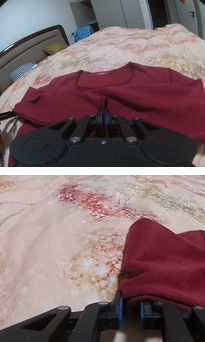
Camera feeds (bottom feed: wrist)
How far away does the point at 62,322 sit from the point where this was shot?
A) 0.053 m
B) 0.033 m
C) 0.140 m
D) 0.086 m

D

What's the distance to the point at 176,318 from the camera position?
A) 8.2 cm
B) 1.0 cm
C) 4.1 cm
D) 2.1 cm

A

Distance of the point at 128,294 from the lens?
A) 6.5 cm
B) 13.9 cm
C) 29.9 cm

B

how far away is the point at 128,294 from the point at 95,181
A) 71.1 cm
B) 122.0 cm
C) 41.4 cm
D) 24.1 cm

C

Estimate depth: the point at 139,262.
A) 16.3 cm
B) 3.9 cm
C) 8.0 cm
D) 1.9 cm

A

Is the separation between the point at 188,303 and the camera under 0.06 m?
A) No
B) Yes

A

